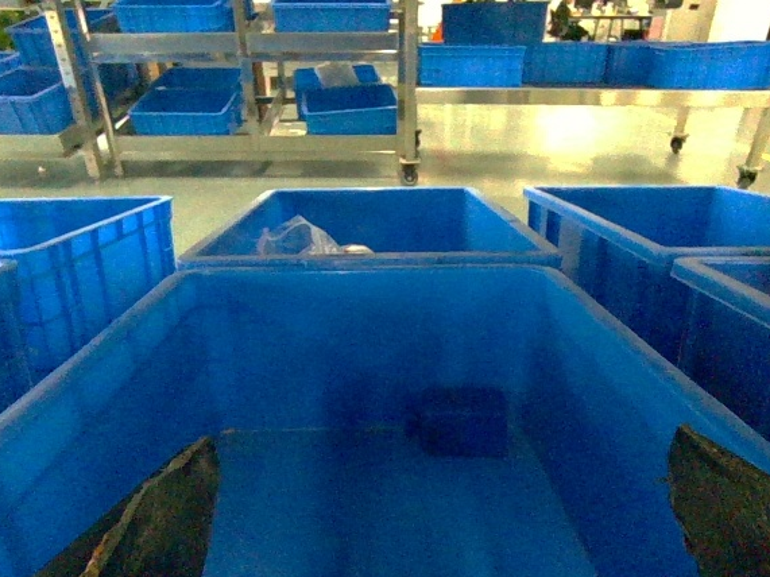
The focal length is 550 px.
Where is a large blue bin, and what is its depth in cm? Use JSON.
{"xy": [403, 241], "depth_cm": 92.5}
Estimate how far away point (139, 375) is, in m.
0.349
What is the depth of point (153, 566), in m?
0.077
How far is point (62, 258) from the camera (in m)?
0.592
